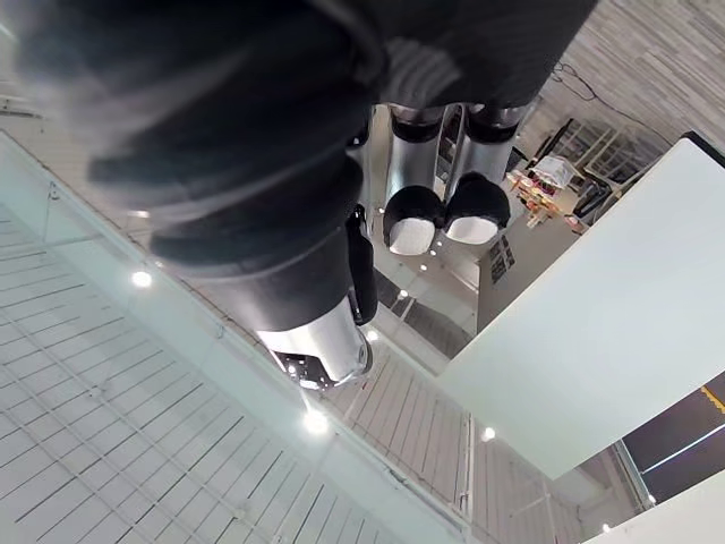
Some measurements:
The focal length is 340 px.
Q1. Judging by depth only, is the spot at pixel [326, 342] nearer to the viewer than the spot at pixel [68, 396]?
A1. Yes

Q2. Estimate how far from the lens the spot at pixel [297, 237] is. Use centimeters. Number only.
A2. 6.8

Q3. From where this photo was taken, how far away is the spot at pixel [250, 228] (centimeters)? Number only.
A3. 6.4

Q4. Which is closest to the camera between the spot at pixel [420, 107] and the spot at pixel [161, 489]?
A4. spot at pixel [420, 107]

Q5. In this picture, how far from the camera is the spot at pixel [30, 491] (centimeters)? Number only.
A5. 163.7

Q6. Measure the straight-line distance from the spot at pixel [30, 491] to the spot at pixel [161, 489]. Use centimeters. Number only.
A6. 66.2

